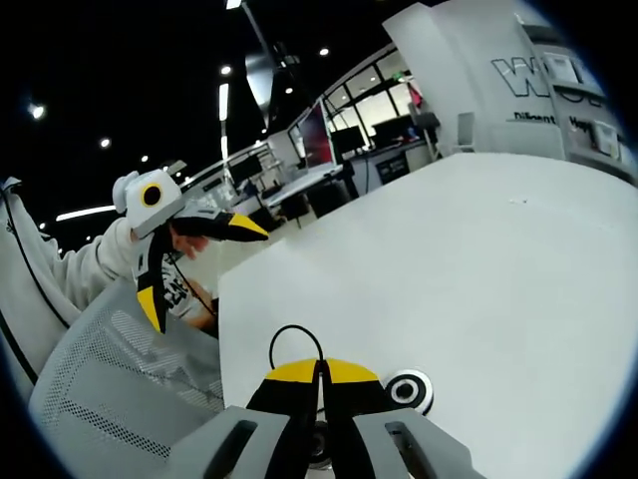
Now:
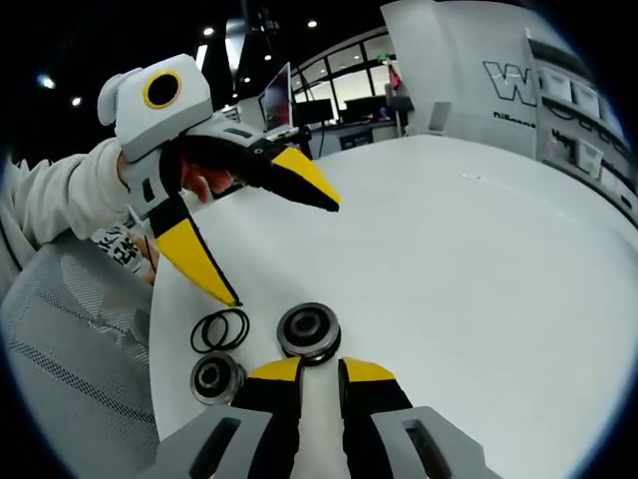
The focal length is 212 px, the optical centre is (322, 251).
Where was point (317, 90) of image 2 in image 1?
[343, 117]
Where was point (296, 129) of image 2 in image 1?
[340, 166]
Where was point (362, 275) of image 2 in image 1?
[443, 330]
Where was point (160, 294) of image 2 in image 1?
[229, 352]
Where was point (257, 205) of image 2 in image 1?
[317, 252]
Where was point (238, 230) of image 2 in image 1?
[304, 282]
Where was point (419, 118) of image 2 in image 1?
[447, 133]
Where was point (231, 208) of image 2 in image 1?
[289, 255]
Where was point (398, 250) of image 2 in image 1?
[471, 300]
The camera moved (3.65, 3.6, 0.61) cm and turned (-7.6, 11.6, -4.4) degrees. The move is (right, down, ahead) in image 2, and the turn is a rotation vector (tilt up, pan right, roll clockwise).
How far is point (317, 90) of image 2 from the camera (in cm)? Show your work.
Match in image 1: (343, 117)
Lens distortion: too large to triangulate
Estimated depth ≈ 329.9 cm
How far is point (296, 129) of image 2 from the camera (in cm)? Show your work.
Match in image 1: (340, 166)
Lens distortion: too large to triangulate
Estimated depth ≈ 55.8 cm
